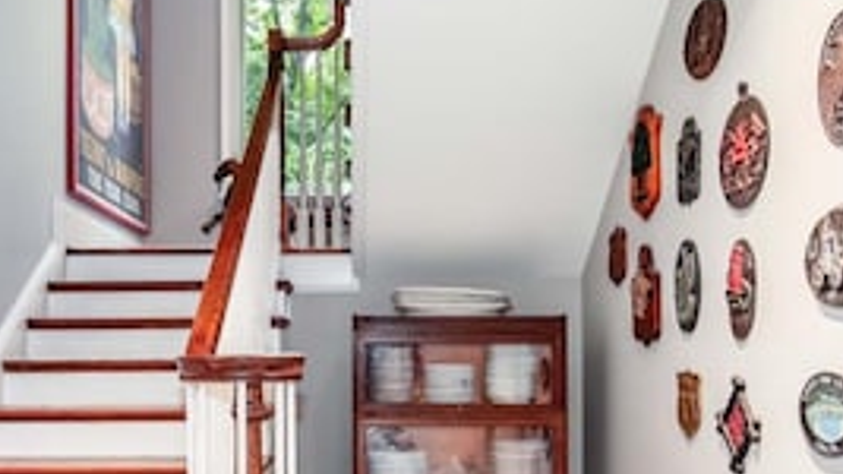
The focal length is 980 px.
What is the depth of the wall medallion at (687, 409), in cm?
294.1
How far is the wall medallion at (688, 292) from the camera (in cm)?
292.8
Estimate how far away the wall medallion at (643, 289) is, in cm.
335.9
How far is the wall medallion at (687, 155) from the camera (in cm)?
292.8
